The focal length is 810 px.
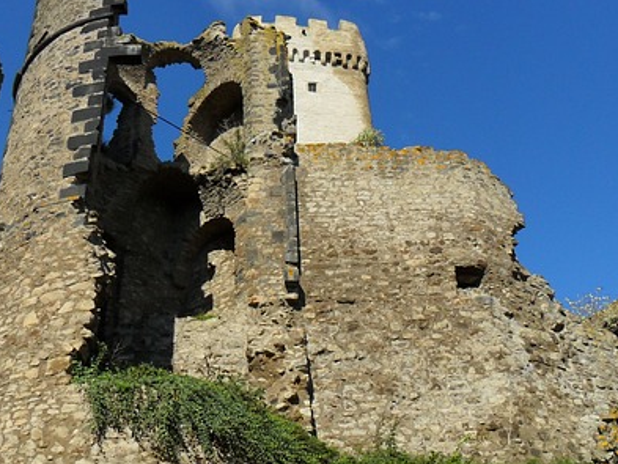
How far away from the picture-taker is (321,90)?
28.7 metres

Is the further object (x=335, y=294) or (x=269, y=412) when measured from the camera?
(x=335, y=294)

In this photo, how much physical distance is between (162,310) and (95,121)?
13.1ft

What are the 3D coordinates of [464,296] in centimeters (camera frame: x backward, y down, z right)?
(-1209, 97, 234)

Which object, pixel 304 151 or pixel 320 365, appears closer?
pixel 320 365

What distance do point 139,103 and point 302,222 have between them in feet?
19.3

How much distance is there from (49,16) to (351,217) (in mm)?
5826

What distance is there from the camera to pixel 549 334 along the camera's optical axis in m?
12.2

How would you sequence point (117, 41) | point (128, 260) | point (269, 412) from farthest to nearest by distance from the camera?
point (128, 260) > point (117, 41) > point (269, 412)

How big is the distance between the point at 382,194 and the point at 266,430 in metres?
5.24

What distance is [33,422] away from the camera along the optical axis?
28.0 feet

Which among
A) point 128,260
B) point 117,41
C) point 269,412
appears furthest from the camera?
point 128,260

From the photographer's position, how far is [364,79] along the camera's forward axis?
29.7 meters

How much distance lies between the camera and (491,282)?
12306 mm

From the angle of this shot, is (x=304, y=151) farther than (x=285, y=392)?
Yes

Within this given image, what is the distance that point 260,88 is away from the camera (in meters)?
14.4

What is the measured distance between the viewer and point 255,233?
12.5 meters

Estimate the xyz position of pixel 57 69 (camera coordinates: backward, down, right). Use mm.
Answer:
(-11981, -2402, -3729)

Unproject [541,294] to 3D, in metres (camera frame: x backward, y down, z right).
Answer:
(-12.73, 0.99, 3.68)

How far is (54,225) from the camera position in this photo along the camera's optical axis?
10.1 m

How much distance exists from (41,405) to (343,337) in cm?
446

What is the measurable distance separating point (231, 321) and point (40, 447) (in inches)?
148

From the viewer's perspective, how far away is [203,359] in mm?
11314
